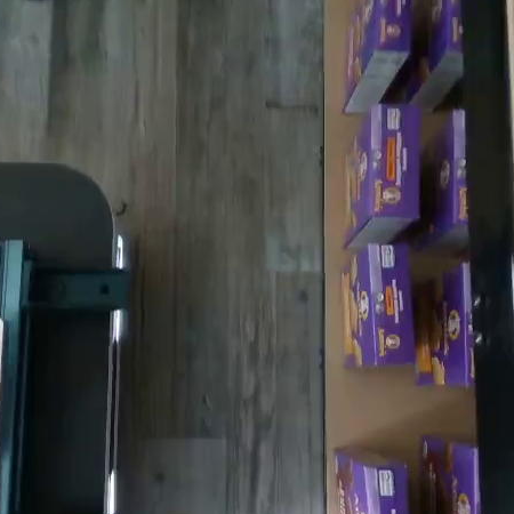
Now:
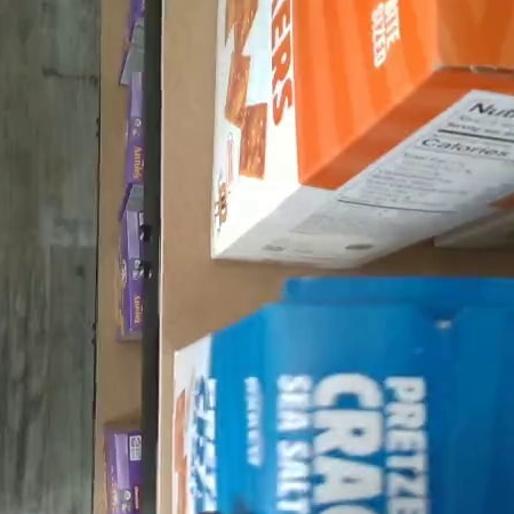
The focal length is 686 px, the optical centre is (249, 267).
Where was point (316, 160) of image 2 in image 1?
out of view
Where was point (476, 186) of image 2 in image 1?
out of view
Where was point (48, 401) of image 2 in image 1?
[277, 422]
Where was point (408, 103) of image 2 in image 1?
out of view
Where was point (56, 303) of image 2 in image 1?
[282, 327]
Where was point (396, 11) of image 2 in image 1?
out of view
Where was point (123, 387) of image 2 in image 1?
[353, 414]
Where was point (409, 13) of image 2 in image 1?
out of view
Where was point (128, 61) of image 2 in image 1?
[357, 91]
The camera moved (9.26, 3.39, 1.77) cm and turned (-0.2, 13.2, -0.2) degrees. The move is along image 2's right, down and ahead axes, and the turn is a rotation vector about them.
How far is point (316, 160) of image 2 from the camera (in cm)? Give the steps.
Same point in image 1: out of view, so can't triangulate
Estimated depth ≈ 19.0 cm
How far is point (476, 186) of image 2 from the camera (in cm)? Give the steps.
Same point in image 1: out of view, so can't triangulate
Estimated depth ≈ 19.7 cm
